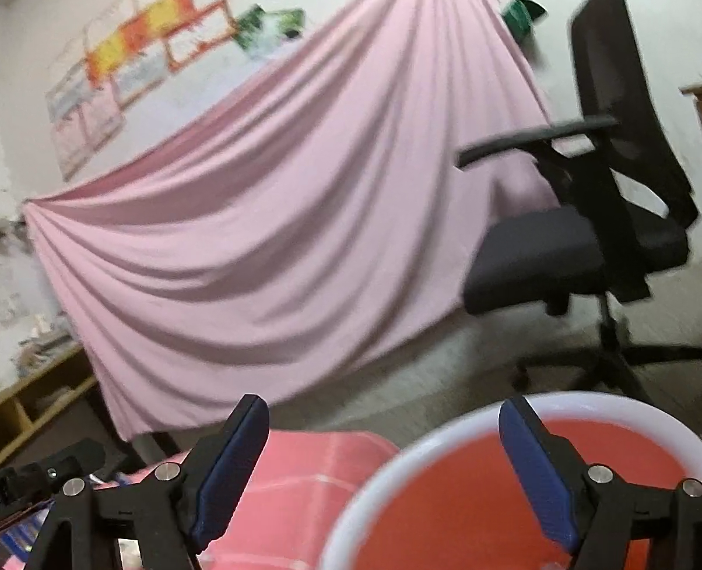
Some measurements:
Checking the spot at column 643, row 408 against the spot at column 196, row 285, the farther from the camera turns out to be the spot at column 196, row 285.
Going straight from the spot at column 214, row 267 to the spot at column 586, row 366 covers 1070mm.
Measured from the camera, the closer of the spot at column 348, row 158 and the spot at column 586, row 366 is the spot at column 586, row 366.
